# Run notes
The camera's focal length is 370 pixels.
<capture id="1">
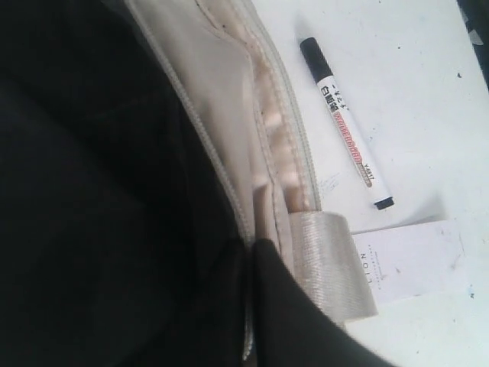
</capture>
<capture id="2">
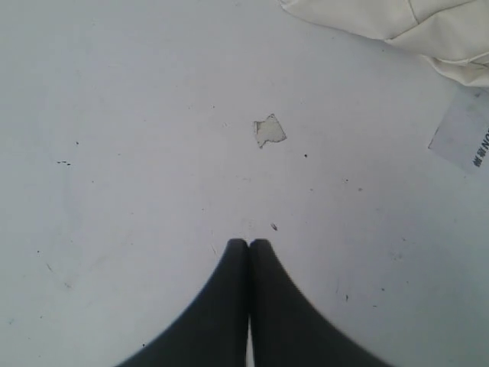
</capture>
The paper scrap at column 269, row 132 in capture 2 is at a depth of 260 millimeters.
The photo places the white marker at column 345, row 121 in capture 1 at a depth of 267 millimeters.
